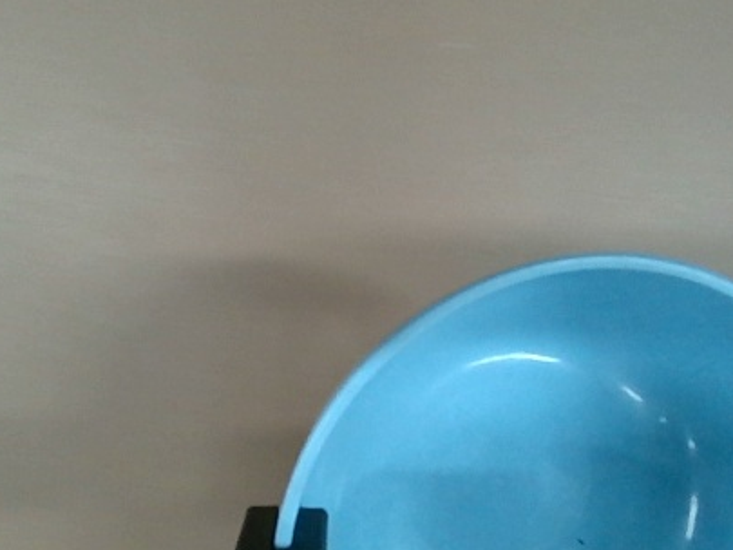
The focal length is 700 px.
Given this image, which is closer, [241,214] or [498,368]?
[498,368]

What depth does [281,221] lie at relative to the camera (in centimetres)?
26.1

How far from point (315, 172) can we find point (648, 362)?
0.136 meters

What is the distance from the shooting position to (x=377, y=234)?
10.48 inches

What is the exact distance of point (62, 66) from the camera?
0.246 meters

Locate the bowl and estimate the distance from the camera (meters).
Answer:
(614, 485), 0.189 meters

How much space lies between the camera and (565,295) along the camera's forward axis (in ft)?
0.539

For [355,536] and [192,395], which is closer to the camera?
[355,536]

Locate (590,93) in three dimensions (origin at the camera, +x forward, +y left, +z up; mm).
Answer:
(275, -85, 69)

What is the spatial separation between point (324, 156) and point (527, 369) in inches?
4.67

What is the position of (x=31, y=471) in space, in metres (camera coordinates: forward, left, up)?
(0.252, 0.125, -0.073)

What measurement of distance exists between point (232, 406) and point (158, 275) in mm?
56

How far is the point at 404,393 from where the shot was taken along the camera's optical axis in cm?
17.9

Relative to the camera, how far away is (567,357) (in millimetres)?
182

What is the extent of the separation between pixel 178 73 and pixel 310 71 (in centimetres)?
4.8

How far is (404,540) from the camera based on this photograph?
18.5cm

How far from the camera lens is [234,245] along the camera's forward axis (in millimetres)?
259

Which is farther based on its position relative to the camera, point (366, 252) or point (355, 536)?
point (366, 252)
